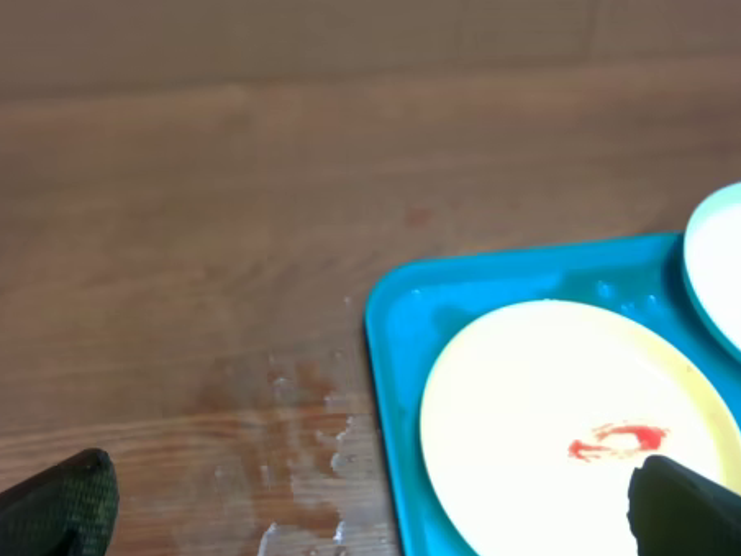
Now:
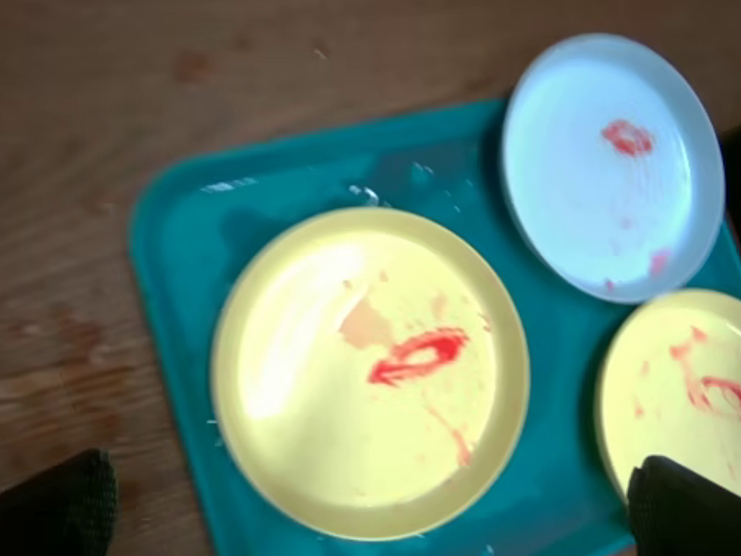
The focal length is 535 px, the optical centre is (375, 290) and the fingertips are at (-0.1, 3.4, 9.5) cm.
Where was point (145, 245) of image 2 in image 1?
[374, 322]
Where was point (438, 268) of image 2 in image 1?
[632, 361]
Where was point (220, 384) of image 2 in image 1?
[424, 435]
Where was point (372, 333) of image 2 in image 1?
[568, 413]
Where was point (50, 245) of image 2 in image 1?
[307, 320]
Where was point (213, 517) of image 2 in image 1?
out of view
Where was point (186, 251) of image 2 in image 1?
[404, 330]
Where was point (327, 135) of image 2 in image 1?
[522, 253]
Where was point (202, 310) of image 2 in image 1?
[413, 377]
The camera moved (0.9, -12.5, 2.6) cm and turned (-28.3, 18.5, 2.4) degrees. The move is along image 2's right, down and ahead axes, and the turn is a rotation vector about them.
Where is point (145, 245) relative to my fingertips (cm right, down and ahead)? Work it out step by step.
In image 1: (374, 322)
Lens distortion: small
With the camera's turn undone = (374, 322) rotated by (28.3, -18.5, -2.4) degrees = (177, 37)
Disparity in y = 37 − 245 = -208 px
Pixels from centre = 37 − 290 = -253 px
Depth = (focal length × move down − pixels from centre × move ahead) / disparity = (535 × (-12.5) − (-253) × 2.6) / (-208) = (-6687.5 − (-657.8)) / (-208) = -6029.7 / (-208) = 29.0 cm
Right of the camera = (x − centre x) × depth / focal length = (145 − 375) × 29.0 / 535 = -12.5 cm
Down from the camera = (y − centre y) × depth / focal length = (245 − 290) × 29.0 / 535 = -2.4 cm
From the fingertips = (right, down, depth) − fingertips = (-12.5, -2.4, 29.0) − (-0.1, 3.4, 9.5) = (-12.4, -5.8, 19.5) cm
Would the fingertips close on that exact spot? no
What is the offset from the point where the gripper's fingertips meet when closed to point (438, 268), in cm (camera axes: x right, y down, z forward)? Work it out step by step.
In image 1: (632, 361)
Lens distortion: small
With the camera's turn undone = (632, 361) rotated by (28.3, -18.5, -2.4) degrees = (445, 84)
Disparity in y = 84 − 268 = -184 px
Pixels from centre = 84 − 290 = -206 px
Depth = (focal length × move down − pixels from centre × move ahead) / disparity = (535 × (-12.5) − (-206) × 2.6) / (-184) = (-6687.5 − (-535.6)) / (-184) = -6151.9 / (-184) = 33.4 cm
Right of the camera = (x − centre x) × depth / focal length = (438 − 375) × 33.4 / 535 = 3.9 cm
Down from the camera = (y − centre y) × depth / focal length = (268 − 290) × 33.4 / 535 = -1.4 cm
From the fingertips = (right, down, depth) − fingertips = (3.9, -1.4, 33.4) − (-0.1, 3.4, 9.5) = (4.0, -4.8, 23.9) cm
Would the fingertips close on that exact spot? no
